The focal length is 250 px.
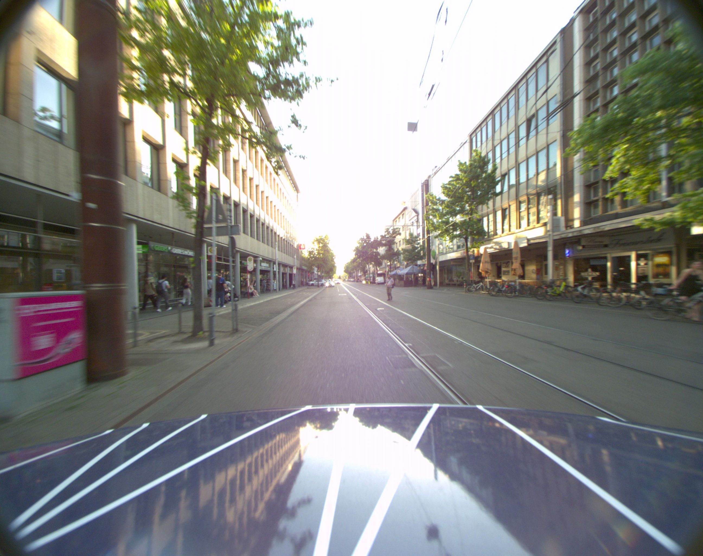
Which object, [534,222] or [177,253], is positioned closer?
[177,253]

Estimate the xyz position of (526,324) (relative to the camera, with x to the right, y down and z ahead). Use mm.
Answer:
(5815, 1457, 8246)

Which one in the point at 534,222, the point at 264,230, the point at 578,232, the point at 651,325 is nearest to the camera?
the point at 651,325

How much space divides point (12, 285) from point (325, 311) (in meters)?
11.7

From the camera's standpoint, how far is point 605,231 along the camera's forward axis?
11.6 meters

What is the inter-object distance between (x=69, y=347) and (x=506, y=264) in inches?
1027

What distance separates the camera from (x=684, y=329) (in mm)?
6662

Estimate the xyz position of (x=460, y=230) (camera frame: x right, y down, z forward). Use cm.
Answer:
(857, -401, 1963)

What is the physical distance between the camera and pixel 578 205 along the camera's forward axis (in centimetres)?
1525

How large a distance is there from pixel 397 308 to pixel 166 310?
11653 millimetres

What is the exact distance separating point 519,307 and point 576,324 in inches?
161

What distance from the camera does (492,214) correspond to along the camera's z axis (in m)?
24.3

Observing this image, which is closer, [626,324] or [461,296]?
[626,324]

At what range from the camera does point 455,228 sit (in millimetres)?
20015

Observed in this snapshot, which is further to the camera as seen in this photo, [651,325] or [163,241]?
[163,241]

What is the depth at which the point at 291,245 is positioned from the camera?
136 ft

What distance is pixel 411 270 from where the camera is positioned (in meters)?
38.1

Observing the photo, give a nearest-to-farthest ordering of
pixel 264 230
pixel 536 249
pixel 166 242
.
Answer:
pixel 166 242, pixel 536 249, pixel 264 230

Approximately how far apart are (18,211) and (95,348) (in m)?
8.13

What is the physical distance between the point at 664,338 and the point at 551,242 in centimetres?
962

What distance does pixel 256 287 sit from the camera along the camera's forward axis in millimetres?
24464

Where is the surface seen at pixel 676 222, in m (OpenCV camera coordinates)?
(10.35, -1.87, 7.91)

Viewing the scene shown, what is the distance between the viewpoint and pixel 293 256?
43.2 meters
